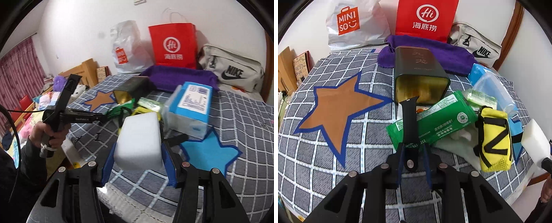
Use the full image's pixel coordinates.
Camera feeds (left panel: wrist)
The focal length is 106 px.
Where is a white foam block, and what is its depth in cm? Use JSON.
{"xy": [139, 142], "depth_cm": 10.8}
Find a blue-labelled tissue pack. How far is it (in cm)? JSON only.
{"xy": [190, 111], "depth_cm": 19.6}
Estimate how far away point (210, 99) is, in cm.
21.4
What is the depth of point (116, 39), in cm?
46.1
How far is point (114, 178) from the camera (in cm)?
17.5
